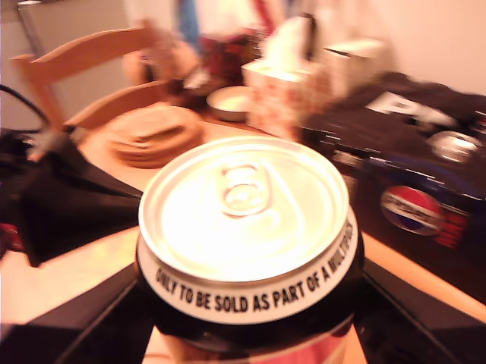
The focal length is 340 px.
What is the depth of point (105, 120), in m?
0.77
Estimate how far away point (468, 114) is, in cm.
46.9
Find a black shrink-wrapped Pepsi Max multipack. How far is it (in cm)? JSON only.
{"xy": [404, 140], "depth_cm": 42.3}
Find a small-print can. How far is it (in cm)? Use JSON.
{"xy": [250, 254], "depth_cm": 7.3}
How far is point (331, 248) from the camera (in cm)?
7.6
